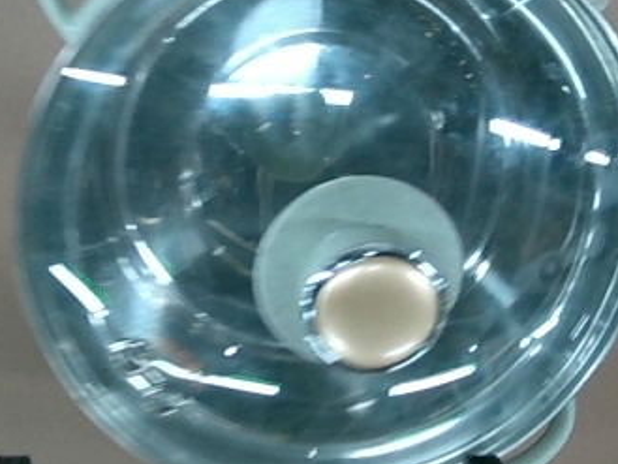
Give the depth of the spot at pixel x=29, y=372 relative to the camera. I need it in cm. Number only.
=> 42
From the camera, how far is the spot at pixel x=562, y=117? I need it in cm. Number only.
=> 29
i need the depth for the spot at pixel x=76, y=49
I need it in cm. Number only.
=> 24
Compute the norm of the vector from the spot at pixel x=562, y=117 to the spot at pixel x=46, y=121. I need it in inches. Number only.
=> 8
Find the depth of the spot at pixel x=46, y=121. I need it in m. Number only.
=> 0.25
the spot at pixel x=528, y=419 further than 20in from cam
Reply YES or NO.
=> NO.
